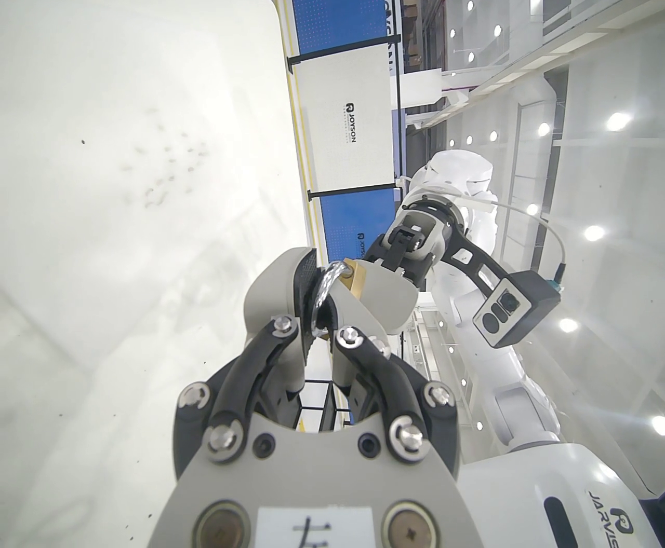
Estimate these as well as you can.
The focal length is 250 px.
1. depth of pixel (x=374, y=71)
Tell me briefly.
Pixel (x=374, y=71) appears at a camera distance of 253 cm.
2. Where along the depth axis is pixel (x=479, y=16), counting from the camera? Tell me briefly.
The estimated depth of pixel (x=479, y=16) from the camera is 731 cm.
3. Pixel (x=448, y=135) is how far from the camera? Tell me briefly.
Pixel (x=448, y=135) has a depth from the camera of 1001 cm.
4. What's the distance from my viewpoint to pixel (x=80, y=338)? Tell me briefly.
From the lens, pixel (x=80, y=338) is about 15 cm away.
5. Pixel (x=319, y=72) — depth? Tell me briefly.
From where the picture was taken, pixel (x=319, y=72) is about 262 cm away.
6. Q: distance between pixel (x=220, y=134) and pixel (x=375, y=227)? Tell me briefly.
Measured in 3D, the distance from pixel (x=220, y=134) to pixel (x=375, y=227) is 323 cm.
